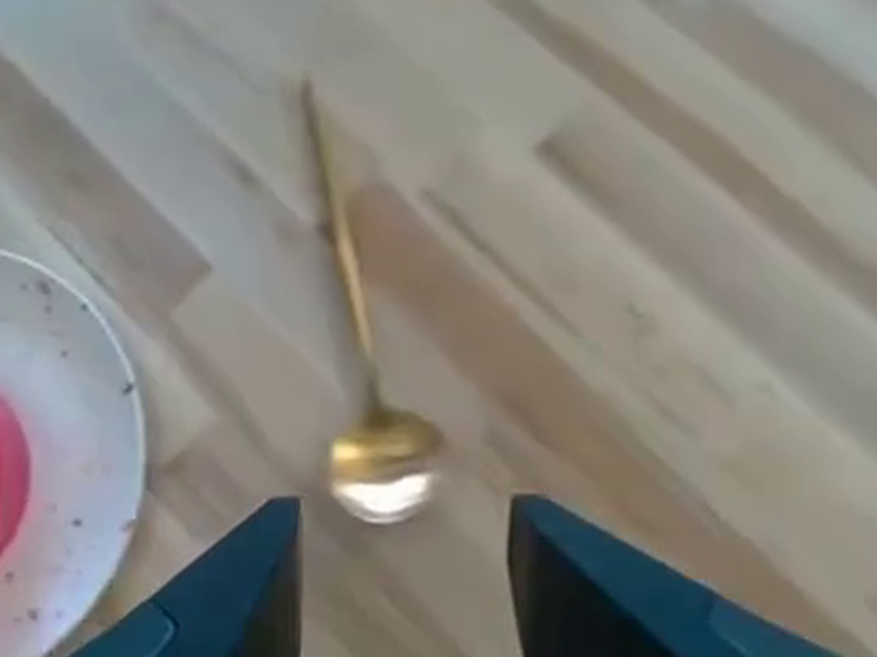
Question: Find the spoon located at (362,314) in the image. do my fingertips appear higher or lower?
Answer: lower

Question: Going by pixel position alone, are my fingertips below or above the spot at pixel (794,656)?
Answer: above

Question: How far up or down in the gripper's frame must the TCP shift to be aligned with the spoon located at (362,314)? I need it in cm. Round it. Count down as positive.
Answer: 4

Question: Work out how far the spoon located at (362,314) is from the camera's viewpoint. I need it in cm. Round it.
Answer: 35

